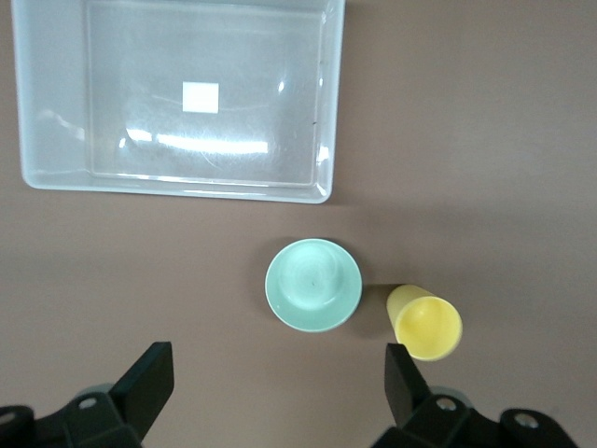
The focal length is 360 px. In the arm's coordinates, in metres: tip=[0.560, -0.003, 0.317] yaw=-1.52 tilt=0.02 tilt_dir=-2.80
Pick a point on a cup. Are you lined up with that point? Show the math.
Cup: at (427, 324)
Going straight down, the gripper lands at: (292, 249)
Offset right in the picture ≈ 0.170 m
Offset up in the picture ≈ -0.094 m
Picture right, in the arm's axes = (cos(yaw), sin(yaw)) = (cos(-1.52), sin(-1.52)) = (0.051, -0.999)
Picture up, in the arm's axes = (-sin(yaw), cos(yaw)) = (0.999, 0.051)
Move = offset right · picture right + offset up · picture up = 0.170 · (0.051, -0.999) + (-0.094) · (0.999, 0.051) = (-0.085, -0.175) m
Goal = tip + move = (0.560, -0.003) + (-0.085, -0.175) = (0.475, -0.178) m
Length of the move = √((-0.085)² + (-0.175)²) = 0.195 m
Lined up (within 0.02 m)? 0.195 ≥ 0.02, so no
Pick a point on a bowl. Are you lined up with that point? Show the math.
Bowl: at (312, 285)
Going straight down, the gripper lands at: (292, 249)
Offset right in the picture ≈ 0.026 m
Offset up in the picture ≈ -0.050 m
Picture right, in the arm's axes = (cos(yaw), sin(yaw)) = (cos(-1.52), sin(-1.52)) = (0.051, -0.999)
Picture up, in the arm's axes = (-sin(yaw), cos(yaw)) = (0.999, 0.051)
Move = offset right · picture right + offset up · picture up = 0.026 · (0.051, -0.999) + (-0.050) · (0.999, 0.051) = (-0.049, -0.029) m
Goal = tip + move = (0.560, -0.003) + (-0.049, -0.029) = (0.511, -0.032) m
Length of the move = √((-0.049)² + (-0.029)²) = 0.057 m
Lined up (within 0.02 m)? 0.057 ≥ 0.02, so no
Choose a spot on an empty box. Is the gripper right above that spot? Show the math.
Empty box: at (56, 112)
Going straight down, the gripper lands at: (292, 249)
Offset right in the picture ≈ -0.264 m
Offset up in the picture ≈ 0.174 m
Picture right, in the arm's axes = (cos(yaw), sin(yaw)) = (cos(-1.52), sin(-1.52)) = (0.051, -0.999)
Picture up, in the arm's axes = (-sin(yaw), cos(yaw)) = (0.999, 0.051)
Move = offset right · picture right + offset up · picture up = -0.264 · (0.051, -0.999) + 0.174 · (0.999, 0.051) = (0.160, 0.273) m
Goal = tip + move = (0.560, -0.003) + (0.160, 0.273) = (0.720, 0.270) m
Length of the move = √(0.160² + 0.273²) = 0.316 m
Lined up (within 0.02 m)? 0.316 ≥ 0.02, so no
